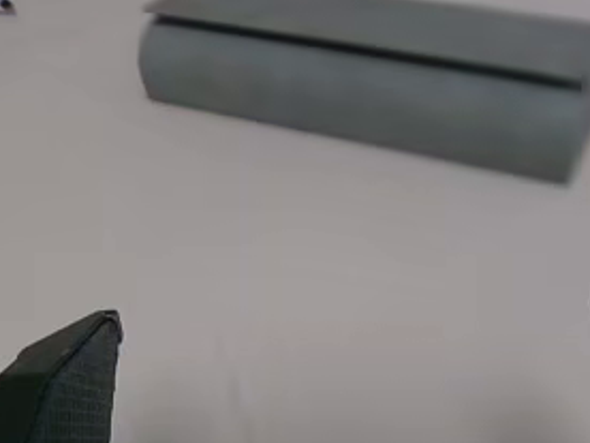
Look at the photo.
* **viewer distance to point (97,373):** 11.8 centimeters
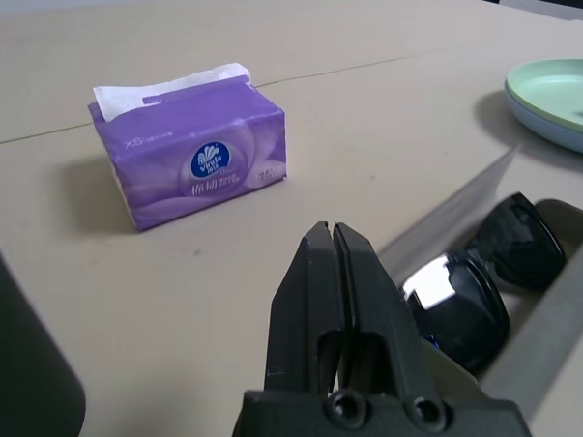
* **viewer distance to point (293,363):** 7.1 centimeters
